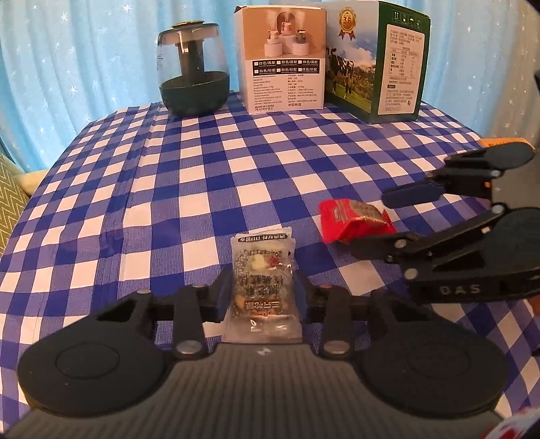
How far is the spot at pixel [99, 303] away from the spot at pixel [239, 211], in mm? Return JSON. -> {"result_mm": 143}
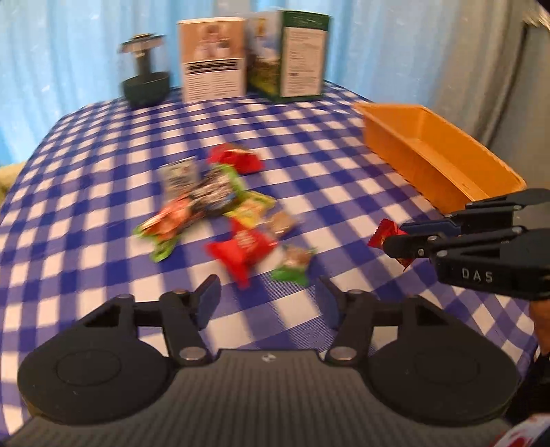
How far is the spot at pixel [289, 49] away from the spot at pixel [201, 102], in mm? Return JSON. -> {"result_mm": 212}
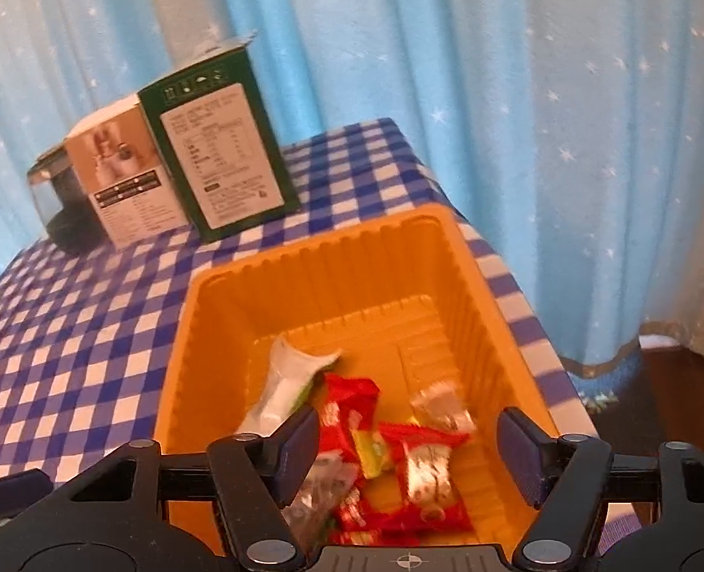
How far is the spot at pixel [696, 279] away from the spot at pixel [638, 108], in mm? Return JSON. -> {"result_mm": 511}
